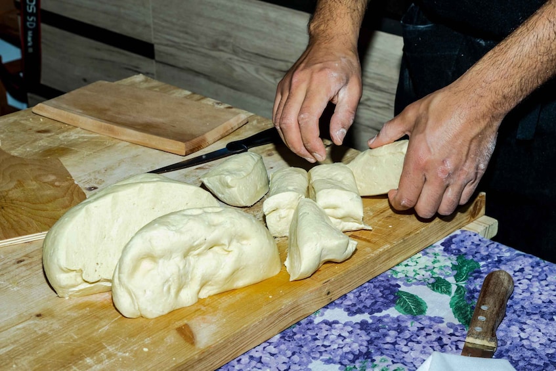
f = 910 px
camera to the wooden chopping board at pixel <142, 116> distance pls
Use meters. Approx. 1.35 m.
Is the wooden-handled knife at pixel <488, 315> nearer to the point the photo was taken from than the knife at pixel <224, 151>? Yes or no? Yes.
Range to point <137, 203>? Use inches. Approx. 41 in.
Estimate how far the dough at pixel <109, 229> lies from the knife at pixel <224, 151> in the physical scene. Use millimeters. Approx. 291 mm.
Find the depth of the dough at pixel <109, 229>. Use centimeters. Approx. 102 cm.
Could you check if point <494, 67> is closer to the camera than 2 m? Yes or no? Yes.
